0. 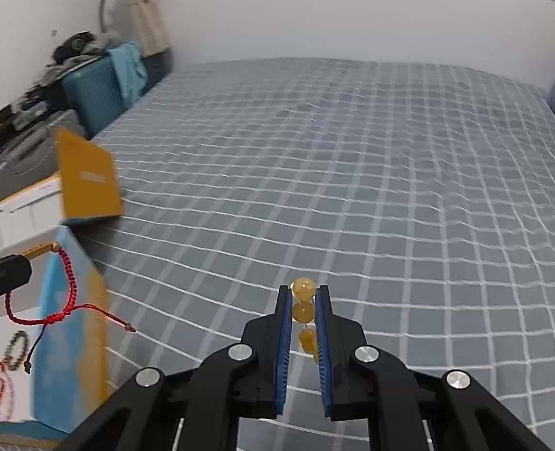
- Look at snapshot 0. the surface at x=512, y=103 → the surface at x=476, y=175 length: 43.9 cm
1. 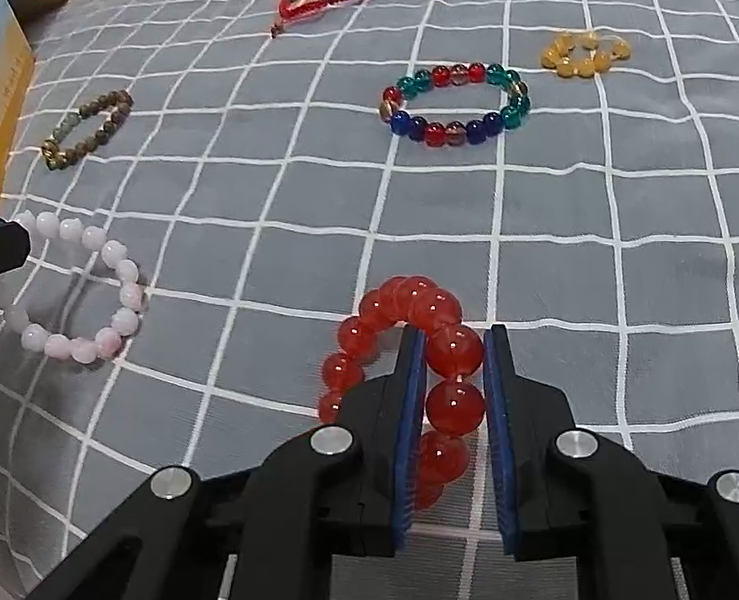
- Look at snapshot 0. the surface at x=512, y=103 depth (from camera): 61.1 cm
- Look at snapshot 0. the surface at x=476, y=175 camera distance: 46.0 cm
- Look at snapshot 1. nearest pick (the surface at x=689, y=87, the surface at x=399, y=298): the surface at x=399, y=298
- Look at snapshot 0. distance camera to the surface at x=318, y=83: 81.2 cm
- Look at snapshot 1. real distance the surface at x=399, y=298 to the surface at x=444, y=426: 4.0 cm
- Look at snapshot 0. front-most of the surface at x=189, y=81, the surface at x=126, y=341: the surface at x=126, y=341
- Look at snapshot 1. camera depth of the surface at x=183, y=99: 28.4 cm
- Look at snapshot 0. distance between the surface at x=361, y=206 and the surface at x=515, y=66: 89.2 cm
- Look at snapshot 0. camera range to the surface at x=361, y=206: 43.3 cm
